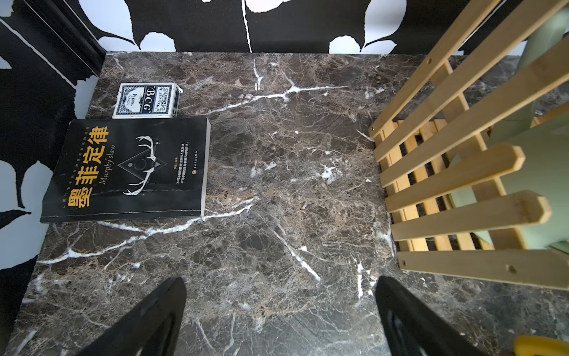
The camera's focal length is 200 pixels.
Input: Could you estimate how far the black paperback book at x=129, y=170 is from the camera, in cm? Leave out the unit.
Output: 28.7
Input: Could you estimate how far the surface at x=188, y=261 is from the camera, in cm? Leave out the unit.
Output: 26.4
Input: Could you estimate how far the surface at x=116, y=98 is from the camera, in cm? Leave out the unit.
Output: 34.6
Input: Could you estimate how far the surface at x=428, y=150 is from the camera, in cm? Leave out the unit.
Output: 21.9
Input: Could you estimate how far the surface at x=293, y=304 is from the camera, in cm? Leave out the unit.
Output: 25.2
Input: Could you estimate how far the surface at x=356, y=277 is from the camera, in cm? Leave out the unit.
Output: 26.6
